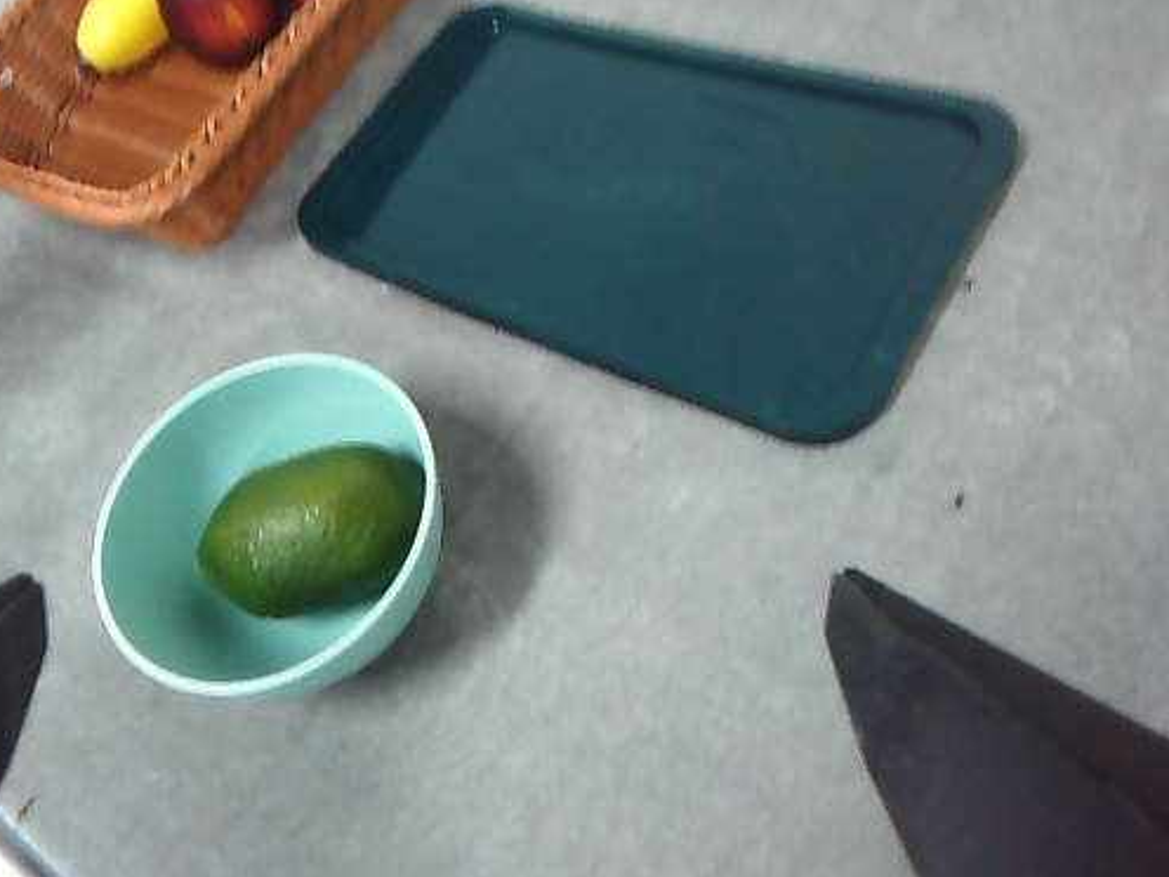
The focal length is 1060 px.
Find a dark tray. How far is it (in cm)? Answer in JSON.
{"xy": [738, 234], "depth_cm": 41.1}
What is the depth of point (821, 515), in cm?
34.6
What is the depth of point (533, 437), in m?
0.394
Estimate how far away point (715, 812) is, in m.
0.307
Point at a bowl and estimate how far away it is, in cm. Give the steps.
Location: (267, 411)
Edge pixels: (97, 525), (441, 525)
Span in pixels = 441 − 97 = 344 px
True span ≈ 11.8 cm
Distance from the camera = focal length × true span / span in pixels = 1060 × 11.8 / 344 = 36.4 cm
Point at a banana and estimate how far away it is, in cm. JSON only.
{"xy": [121, 29], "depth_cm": 54.9}
